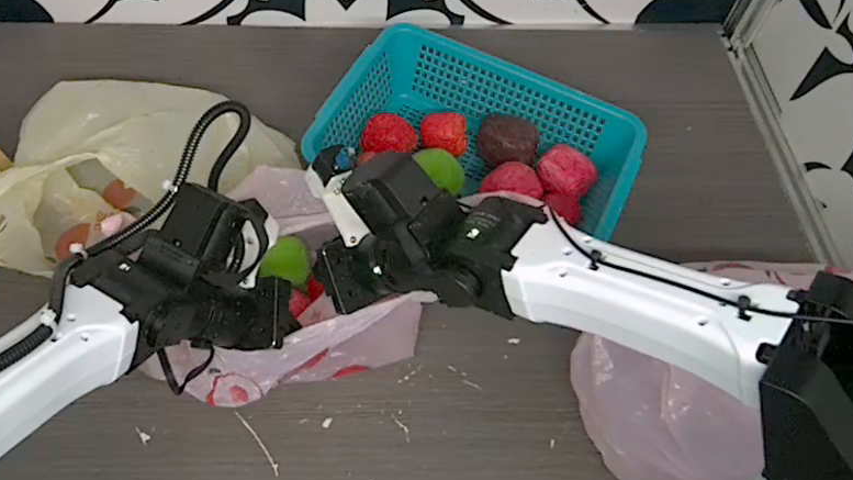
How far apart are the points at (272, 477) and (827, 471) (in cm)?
53.2
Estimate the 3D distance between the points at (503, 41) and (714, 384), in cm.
80.0
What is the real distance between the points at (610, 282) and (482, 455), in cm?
39.2
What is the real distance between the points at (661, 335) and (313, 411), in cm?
45.6
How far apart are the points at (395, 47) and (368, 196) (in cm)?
45.5
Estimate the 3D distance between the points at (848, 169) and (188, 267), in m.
0.869
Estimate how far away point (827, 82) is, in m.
1.083
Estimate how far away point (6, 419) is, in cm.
48.5
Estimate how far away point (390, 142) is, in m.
1.029
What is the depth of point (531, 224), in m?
0.605
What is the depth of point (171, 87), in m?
1.065
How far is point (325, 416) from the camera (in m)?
0.876
